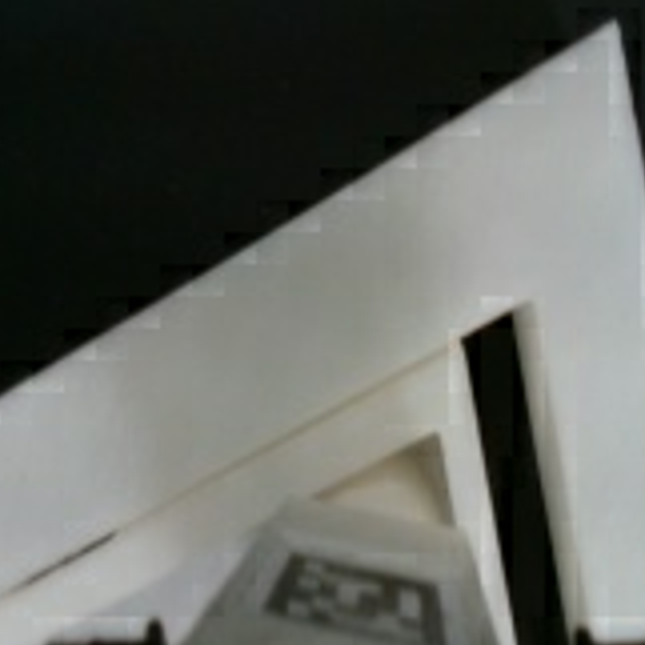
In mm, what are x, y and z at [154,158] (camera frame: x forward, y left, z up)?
(141, 37, 20)

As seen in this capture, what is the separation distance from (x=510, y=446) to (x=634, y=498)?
0.030 m

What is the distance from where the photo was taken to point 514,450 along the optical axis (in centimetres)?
13.6

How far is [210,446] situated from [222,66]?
1.94 inches

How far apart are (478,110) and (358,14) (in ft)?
0.118

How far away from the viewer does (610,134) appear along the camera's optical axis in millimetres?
105

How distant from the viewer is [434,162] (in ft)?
0.356

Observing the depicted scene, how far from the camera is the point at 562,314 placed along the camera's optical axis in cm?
10.8

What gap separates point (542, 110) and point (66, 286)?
10.4 cm

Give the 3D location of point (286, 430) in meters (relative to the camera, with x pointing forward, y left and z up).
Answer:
(0.114, 0.007, -0.011)

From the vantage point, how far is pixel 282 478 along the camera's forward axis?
0.115m

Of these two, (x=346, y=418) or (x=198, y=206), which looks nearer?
(x=346, y=418)

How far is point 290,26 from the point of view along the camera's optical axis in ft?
0.445

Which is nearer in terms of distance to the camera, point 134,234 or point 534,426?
point 534,426

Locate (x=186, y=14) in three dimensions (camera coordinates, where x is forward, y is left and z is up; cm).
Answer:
(13.8, 2.9, 3.7)

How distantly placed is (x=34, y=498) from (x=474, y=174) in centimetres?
8.8

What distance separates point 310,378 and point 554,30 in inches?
2.56

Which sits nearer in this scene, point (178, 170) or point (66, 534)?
point (66, 534)

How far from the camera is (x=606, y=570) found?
0.362 ft

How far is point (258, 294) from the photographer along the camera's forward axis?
11.3 cm

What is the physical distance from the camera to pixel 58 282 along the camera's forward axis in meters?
0.145
